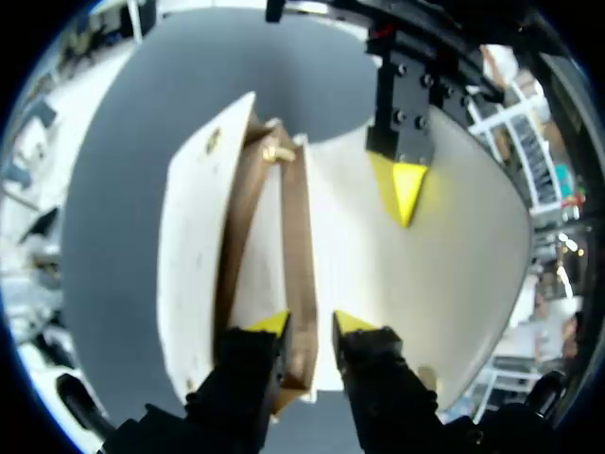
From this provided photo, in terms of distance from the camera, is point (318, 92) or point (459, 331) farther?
point (318, 92)

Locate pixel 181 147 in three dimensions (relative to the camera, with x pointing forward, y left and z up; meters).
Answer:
(0.206, 0.171, 0.116)

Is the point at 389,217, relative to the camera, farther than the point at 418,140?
Yes

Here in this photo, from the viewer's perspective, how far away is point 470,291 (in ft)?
0.214

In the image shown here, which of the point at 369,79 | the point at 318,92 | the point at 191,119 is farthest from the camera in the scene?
the point at 369,79

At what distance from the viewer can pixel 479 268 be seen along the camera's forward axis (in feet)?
0.204

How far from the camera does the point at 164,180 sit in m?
0.193

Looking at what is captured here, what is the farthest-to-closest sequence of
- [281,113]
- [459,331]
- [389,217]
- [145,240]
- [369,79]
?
[369,79], [281,113], [145,240], [389,217], [459,331]

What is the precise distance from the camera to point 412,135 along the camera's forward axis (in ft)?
0.247

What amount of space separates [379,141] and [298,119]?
9.98 inches

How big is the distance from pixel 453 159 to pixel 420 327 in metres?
0.089

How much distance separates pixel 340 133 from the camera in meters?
0.316

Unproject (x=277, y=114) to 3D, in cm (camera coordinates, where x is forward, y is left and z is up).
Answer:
(27.1, 5.3, 18.7)

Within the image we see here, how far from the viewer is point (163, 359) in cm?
15.9

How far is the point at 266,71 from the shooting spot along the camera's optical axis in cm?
27.5

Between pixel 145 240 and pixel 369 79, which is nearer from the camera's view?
pixel 145 240

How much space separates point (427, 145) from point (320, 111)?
0.951ft

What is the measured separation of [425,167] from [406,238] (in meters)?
0.041

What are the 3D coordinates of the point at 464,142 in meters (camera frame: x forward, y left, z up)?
(0.064, -0.070, 0.042)

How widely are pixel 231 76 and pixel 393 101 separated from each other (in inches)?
12.89

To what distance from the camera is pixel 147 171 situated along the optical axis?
184 millimetres

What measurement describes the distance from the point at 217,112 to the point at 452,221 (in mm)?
309

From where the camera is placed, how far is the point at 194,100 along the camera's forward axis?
0.712 ft
